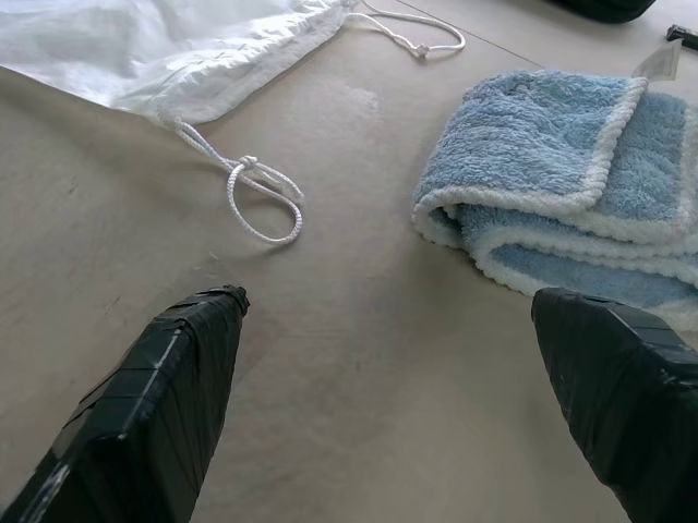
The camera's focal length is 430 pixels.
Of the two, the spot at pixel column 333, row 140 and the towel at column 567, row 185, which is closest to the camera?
towel at column 567, row 185
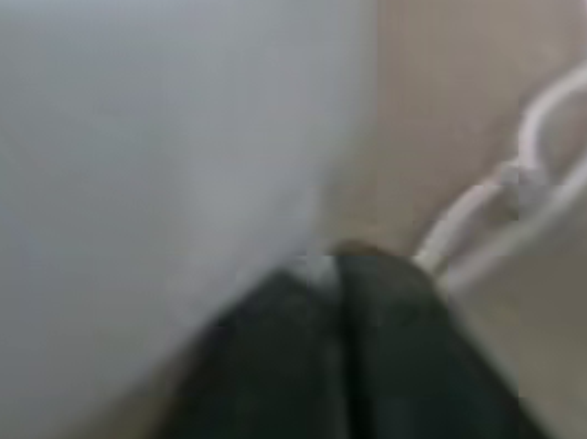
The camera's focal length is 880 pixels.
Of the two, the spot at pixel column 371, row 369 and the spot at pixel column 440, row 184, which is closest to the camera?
spot at pixel column 371, row 369
